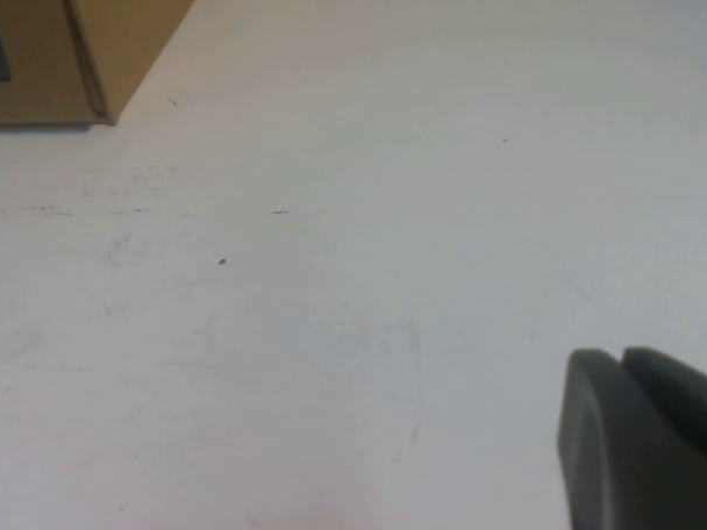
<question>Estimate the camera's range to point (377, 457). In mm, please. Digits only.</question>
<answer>261</answer>
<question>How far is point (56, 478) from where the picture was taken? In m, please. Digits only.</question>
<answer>0.261</answer>
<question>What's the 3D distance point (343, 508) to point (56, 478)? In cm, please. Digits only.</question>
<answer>10.8</answer>
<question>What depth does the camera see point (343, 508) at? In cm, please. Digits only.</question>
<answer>24.6</answer>
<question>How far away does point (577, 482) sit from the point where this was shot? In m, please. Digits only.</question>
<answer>0.110</answer>
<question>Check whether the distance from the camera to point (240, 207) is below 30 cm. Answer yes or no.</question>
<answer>No</answer>
